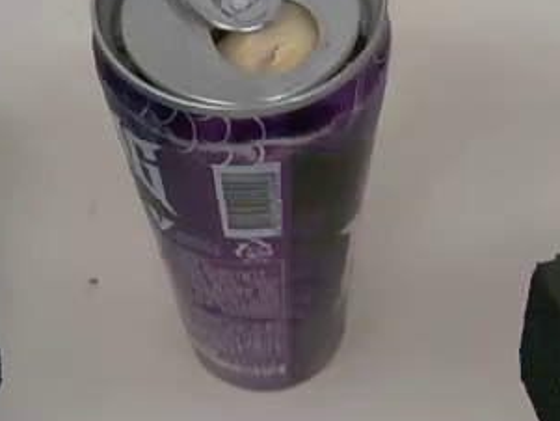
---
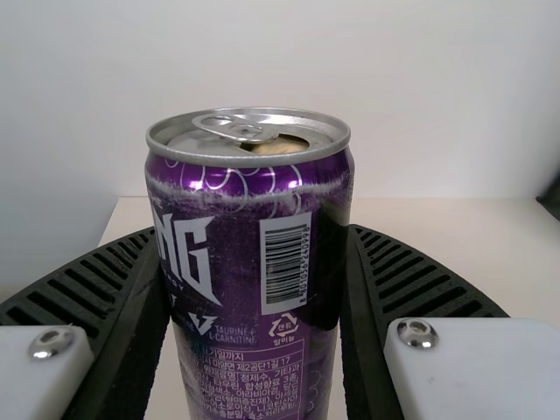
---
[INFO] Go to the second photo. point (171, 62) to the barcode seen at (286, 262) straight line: 26.0 centimetres
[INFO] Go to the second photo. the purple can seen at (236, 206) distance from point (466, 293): 6.0 centimetres
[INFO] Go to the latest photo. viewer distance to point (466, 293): 8.3 centimetres
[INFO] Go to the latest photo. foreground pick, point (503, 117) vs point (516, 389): Point (516, 389)
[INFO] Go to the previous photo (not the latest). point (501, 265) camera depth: 28.2 centimetres
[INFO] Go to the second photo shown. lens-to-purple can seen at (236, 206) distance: 7.5 centimetres
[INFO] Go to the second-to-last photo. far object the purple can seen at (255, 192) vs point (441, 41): Point (441, 41)
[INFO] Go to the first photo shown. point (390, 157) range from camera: 30.8 centimetres
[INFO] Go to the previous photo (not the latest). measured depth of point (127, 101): 13.5 centimetres
